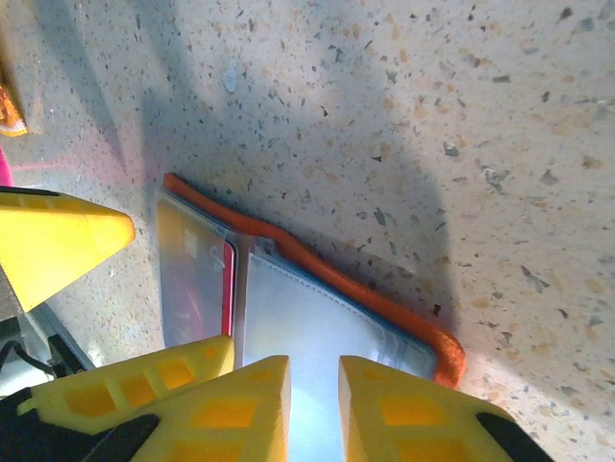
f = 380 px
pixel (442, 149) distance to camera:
89 mm
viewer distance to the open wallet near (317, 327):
123 mm
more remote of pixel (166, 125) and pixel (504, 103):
Pixel (166, 125)
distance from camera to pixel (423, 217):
97 mm
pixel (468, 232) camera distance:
90 mm
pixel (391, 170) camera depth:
99 mm
